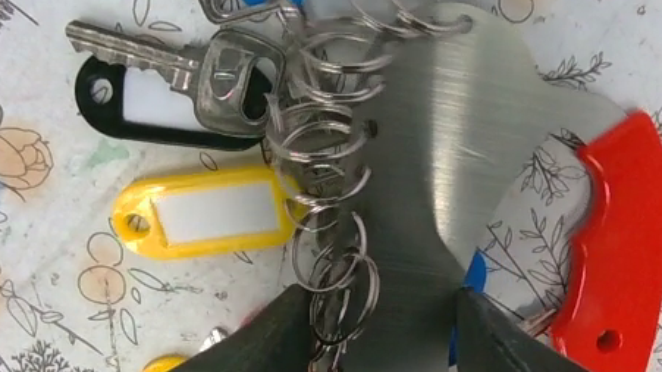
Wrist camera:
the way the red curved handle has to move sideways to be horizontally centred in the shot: left.
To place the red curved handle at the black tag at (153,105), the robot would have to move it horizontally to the left in the image.
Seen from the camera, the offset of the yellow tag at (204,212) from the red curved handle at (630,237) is 4 inches left, 0 inches up and 0 inches back.
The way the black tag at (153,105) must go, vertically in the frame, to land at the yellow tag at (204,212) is down.
